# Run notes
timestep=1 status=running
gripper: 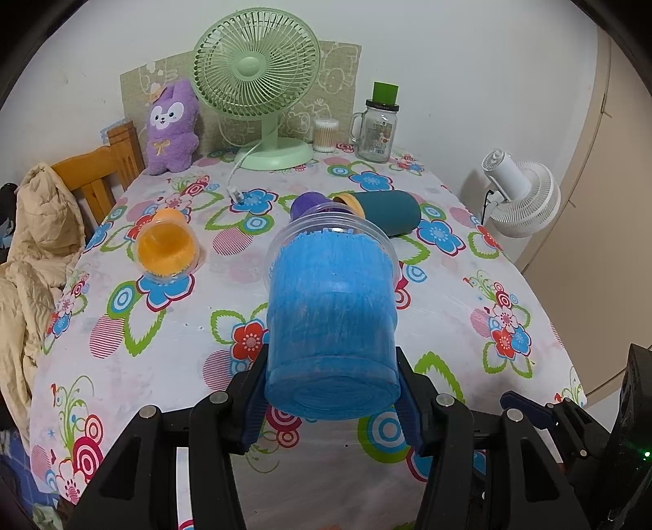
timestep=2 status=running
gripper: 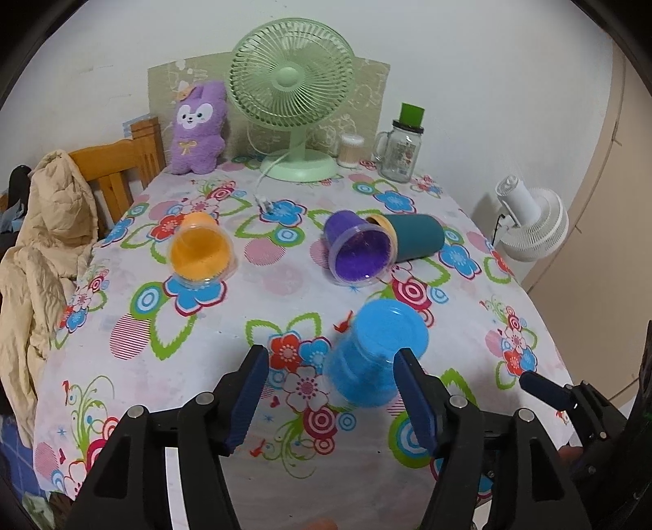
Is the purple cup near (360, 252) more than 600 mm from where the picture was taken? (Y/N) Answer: N
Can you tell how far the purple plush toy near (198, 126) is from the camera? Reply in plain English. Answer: Looks like 403 mm.
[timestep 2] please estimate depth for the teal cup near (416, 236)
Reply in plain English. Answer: 306 mm from the camera.
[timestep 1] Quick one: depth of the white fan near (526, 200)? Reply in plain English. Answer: The depth is 548 mm.
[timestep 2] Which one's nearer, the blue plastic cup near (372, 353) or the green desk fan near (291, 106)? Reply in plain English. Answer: the blue plastic cup
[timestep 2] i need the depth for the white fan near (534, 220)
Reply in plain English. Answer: Roughly 572 mm from the viewpoint.
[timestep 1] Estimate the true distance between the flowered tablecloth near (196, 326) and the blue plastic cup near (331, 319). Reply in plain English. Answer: Roughly 187 mm in a straight line.
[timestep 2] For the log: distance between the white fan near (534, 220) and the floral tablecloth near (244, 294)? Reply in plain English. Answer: Best guess: 828 mm.
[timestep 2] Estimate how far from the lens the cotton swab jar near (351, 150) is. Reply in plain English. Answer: Roughly 527 mm from the viewpoint.
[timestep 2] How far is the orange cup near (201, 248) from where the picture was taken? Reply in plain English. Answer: I'd say 289 mm.
